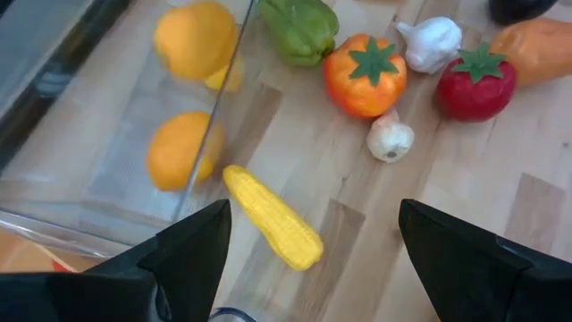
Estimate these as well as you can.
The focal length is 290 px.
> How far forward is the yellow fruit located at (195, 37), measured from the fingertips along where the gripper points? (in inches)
6.1in or so.
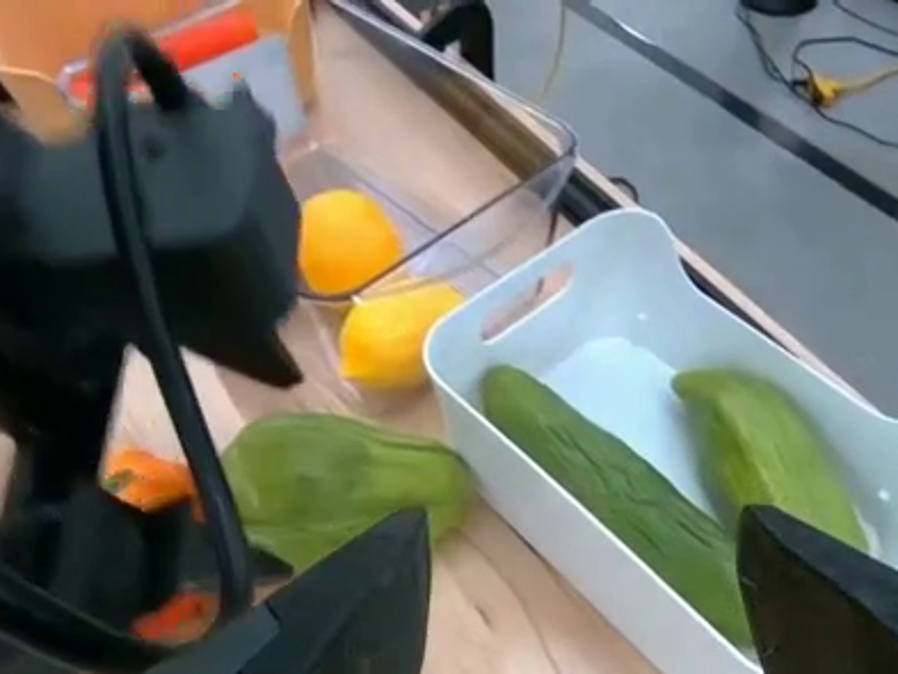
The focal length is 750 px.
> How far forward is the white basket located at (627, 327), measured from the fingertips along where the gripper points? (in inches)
11.5in or so.
